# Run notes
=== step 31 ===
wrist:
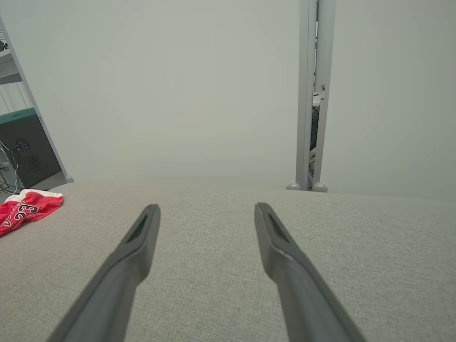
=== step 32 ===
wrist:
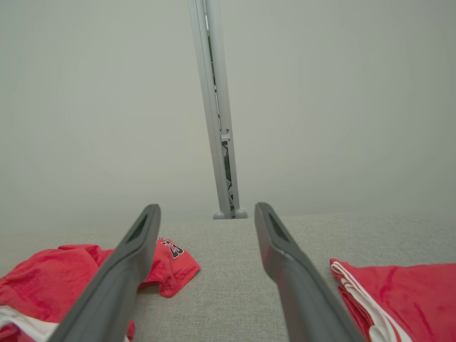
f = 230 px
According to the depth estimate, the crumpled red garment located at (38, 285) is 19.7 cm from the camera.
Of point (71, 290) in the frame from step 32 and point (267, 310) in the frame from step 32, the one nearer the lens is point (71, 290) in the frame from step 32.
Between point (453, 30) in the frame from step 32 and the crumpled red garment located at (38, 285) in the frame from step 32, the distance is 90.4 cm.
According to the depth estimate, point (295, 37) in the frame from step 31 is 55.9 cm from the camera.
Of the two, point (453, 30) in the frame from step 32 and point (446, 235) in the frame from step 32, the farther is point (453, 30) in the frame from step 32.
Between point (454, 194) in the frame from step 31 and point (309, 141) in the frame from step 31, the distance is 36.7 cm.
